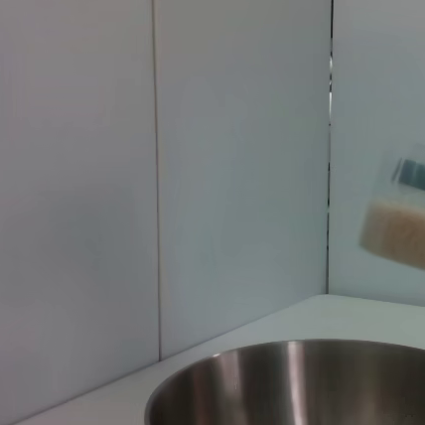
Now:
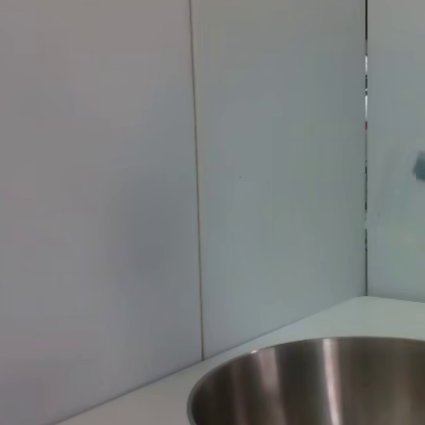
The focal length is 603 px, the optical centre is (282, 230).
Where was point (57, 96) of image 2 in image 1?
[8, 81]
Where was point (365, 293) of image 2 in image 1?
[326, 291]
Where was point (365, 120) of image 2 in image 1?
[330, 119]
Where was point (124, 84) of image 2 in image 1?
[81, 71]
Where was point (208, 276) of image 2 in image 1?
[167, 274]
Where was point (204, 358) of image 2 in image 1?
[161, 359]
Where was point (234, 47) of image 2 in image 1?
[199, 36]
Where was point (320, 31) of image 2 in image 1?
[286, 24]
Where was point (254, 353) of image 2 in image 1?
[216, 356]
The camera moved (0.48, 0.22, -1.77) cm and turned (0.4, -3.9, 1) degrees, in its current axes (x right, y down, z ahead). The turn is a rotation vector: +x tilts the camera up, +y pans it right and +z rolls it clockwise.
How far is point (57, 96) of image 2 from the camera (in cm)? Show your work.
Match in image 1: (8, 81)
Lens distortion: small
With the camera's turn undone = (8, 81) rotated by (-0.4, 3.9, -1) degrees = (54, 94)
Shift in x = 54 − 57 = -3 px, too small to triangulate
Depth ≈ 51.8 cm
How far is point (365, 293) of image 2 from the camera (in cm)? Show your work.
Match in image 1: (326, 291)
Lens distortion: small
With the camera's turn undone = (326, 291) rotated by (-0.4, 3.9, -1) degrees = (369, 295)
Shift in x = 369 − 365 = 4 px, too small to triangulate
Depth ≈ 100.2 cm
